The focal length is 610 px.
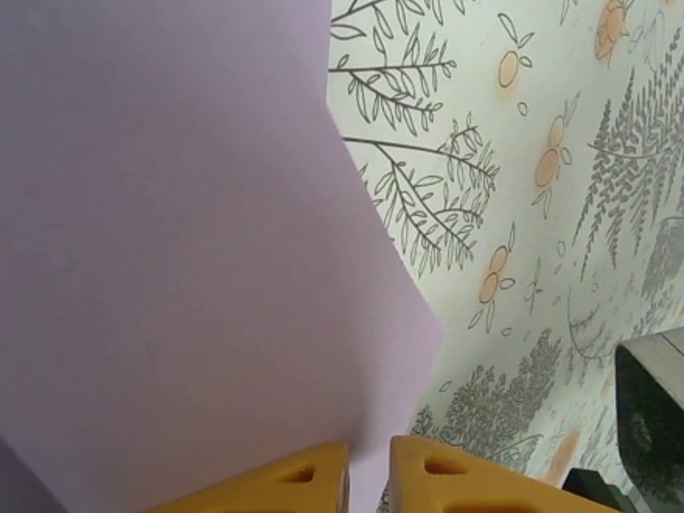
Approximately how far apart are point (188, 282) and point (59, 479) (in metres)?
0.025

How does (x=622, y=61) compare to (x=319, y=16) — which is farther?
(x=622, y=61)

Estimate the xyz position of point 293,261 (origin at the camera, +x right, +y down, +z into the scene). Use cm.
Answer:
(-0.7, 0.1, 8.2)

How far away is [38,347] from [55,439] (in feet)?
0.036

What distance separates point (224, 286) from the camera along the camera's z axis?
0.076 metres

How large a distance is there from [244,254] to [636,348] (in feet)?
0.342

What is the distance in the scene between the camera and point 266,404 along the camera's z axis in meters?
0.084

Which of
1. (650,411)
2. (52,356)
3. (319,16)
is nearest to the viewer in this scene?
(52,356)

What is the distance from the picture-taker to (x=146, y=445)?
0.239ft

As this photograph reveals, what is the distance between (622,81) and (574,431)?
186 mm

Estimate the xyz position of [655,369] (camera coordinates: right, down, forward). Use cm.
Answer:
(6.9, 2.5, 13.2)

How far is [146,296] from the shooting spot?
0.070 metres

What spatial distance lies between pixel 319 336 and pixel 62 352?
0.116 feet

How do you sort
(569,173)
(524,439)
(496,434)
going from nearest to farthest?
(569,173) < (496,434) < (524,439)

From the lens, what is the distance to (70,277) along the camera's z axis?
0.210 ft

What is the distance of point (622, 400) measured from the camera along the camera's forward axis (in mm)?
151

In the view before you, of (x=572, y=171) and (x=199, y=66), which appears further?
(x=572, y=171)

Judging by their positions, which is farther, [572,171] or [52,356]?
[572,171]

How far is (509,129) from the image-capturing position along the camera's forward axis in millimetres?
141

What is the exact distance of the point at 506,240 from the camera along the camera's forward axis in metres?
0.161

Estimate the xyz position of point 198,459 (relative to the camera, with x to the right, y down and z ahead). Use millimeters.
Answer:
(-18, 26, 78)

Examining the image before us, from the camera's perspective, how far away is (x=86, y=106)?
0.202 feet

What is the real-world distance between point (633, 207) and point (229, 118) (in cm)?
22.4
